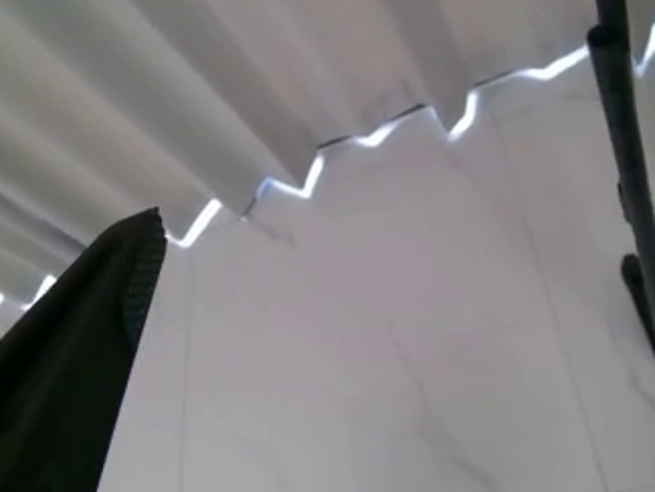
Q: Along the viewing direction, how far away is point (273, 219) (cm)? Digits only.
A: 159.3
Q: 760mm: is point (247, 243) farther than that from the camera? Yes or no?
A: Yes
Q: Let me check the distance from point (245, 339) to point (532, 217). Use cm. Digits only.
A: 66.9
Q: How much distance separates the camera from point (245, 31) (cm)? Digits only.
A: 127.1
